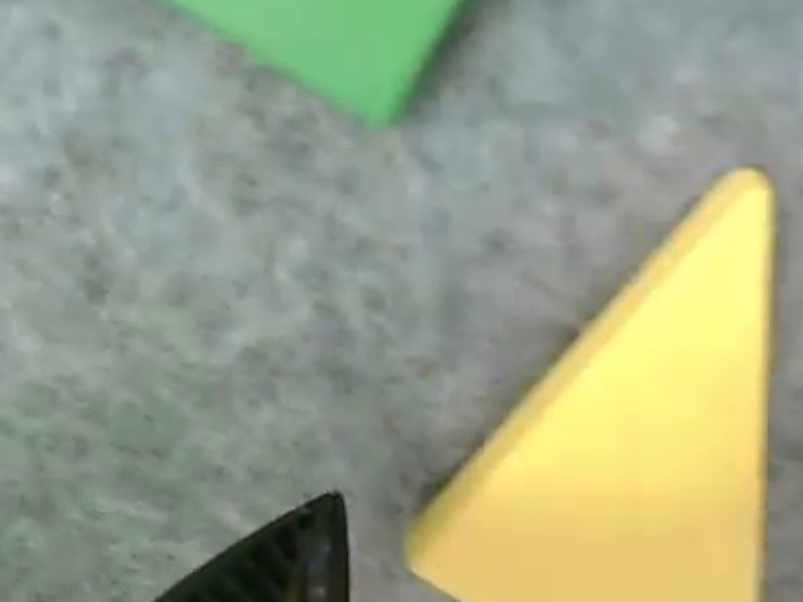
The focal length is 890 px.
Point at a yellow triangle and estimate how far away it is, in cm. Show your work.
Location: (597, 530)
Edges: (472, 459), (761, 470)
Size in the image = √((761 − 472)² + (470 − 459)²) = 289 px
Real size ≈ 4.0 cm
Depth = focal length × real size / size in the image = 890 × 4.0 / 289 = 12.3 cm
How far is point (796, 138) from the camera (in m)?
0.111
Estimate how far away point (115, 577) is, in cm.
14.2
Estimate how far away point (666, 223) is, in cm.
11.6
